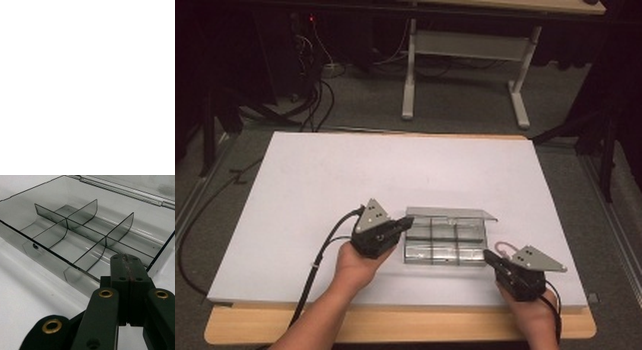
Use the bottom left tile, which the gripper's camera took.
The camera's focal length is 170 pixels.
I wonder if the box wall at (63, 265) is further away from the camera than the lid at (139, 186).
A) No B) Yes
A) No
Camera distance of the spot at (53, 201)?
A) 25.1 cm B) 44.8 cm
A) 25.1 cm
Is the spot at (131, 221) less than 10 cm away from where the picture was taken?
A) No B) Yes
A) No
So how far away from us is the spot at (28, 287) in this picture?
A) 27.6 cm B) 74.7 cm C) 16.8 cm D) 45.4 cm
C) 16.8 cm
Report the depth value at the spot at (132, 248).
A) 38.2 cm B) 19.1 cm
B) 19.1 cm
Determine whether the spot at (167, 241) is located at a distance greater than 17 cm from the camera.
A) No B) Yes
A) No
